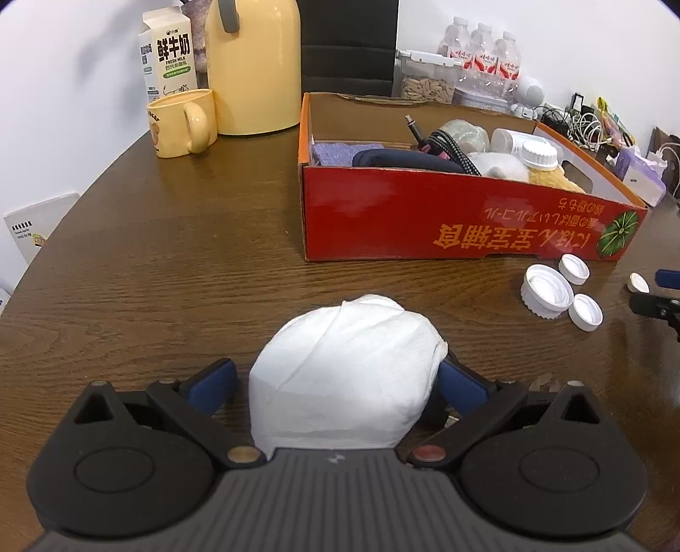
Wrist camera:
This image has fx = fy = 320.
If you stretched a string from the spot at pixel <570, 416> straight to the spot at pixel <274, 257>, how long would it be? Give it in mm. Looks like 195 mm.
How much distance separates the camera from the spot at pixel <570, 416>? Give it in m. The camera is 0.072 m from the spot at pixel <570, 416>.
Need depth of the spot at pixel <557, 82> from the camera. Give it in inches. Maybe 21.7 in.
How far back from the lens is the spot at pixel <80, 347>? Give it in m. Roughly 0.155 m.
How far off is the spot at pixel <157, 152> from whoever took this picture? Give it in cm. I'd estimate 35.6 cm.
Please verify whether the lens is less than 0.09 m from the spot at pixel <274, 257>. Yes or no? no
